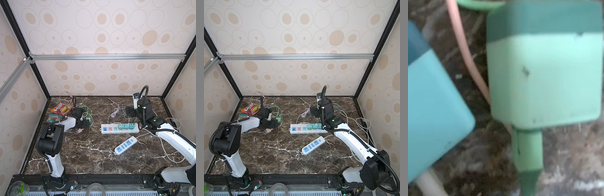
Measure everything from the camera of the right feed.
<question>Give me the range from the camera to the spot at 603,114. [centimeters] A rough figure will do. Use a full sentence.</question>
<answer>The estimated depth of the spot at 603,114 from the camera is 14 cm.</answer>
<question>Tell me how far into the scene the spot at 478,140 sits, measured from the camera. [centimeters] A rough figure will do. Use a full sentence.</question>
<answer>The spot at 478,140 lies at roughly 11 cm from the camera.</answer>
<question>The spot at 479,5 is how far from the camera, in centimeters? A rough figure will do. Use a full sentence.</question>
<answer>The estimated depth of the spot at 479,5 from the camera is 10 cm.</answer>
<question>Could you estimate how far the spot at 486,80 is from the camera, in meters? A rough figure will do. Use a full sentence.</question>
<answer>The spot at 486,80 appears at a camera distance of 0.11 m.</answer>
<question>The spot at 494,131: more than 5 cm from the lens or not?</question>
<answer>yes</answer>
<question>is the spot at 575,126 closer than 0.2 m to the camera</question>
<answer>yes</answer>
